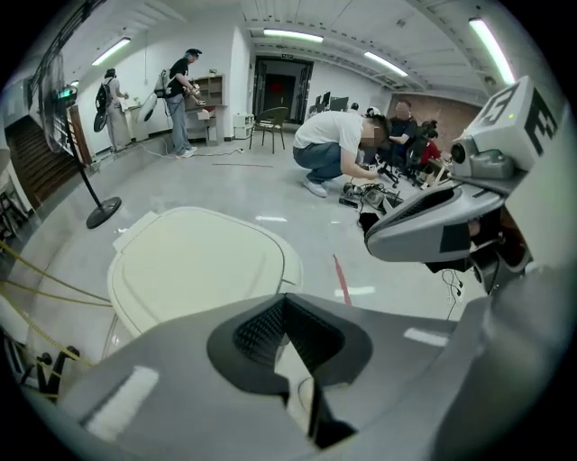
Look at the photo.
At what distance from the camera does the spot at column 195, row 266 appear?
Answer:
5.7 in.
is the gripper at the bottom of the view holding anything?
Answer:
no, it doesn't look like it's holding anything.
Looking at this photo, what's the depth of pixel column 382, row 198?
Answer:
39.8 in.
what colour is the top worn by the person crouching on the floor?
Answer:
white
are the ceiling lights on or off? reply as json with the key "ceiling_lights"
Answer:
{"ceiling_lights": "on"}
